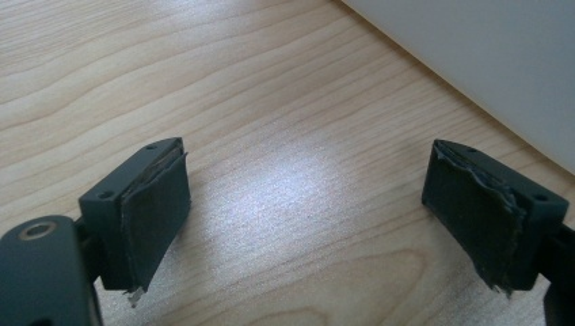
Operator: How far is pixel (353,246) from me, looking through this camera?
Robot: 111 mm
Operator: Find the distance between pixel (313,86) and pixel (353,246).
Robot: 76 mm
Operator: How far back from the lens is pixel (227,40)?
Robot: 152 mm
